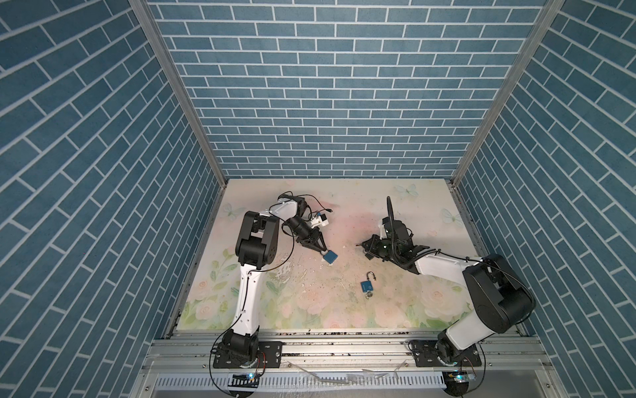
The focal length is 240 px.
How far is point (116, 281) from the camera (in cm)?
64.4
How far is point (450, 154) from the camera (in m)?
1.15
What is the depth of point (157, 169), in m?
0.80
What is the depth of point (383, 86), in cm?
90.4
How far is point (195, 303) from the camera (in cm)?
85.8
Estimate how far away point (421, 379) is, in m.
0.72
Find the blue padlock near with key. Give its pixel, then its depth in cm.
(366, 286), 88.3 cm
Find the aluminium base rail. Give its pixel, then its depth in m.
(316, 364), 0.746 m
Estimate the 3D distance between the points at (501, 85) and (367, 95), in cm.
49.2
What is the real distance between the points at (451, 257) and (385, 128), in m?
0.64
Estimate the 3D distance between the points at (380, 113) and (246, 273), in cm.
77.2
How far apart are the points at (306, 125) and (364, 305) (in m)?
0.74
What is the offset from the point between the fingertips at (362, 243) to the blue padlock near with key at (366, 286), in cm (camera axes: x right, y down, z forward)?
0.9, 14.5, -5.2
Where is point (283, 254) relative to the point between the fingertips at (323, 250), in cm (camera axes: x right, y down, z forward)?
-16.1, 1.8, 0.6
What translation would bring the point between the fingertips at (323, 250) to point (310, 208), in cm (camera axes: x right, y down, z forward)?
-5.2, -16.5, 0.4
